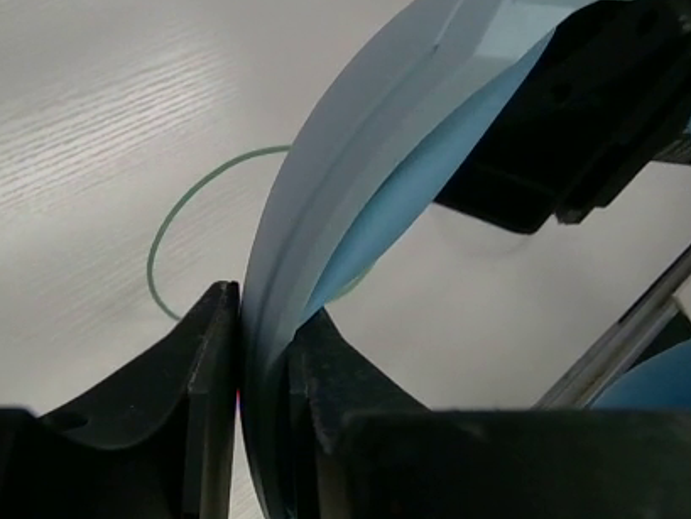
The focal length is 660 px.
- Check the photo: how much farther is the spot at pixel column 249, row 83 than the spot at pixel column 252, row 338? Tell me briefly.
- by 370 millimeters
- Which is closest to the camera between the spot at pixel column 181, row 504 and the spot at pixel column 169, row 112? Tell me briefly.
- The spot at pixel column 181, row 504 is nearer.
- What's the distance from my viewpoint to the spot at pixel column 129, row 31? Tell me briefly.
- 445 millimeters or so.
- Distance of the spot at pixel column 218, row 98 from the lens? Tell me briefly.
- Depth: 472 millimeters.
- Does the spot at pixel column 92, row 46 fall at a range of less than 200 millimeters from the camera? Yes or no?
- no
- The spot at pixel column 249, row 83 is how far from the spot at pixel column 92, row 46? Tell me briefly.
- Around 116 millimeters.
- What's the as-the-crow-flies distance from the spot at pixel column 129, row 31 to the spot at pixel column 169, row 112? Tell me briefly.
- roughly 64 millimeters
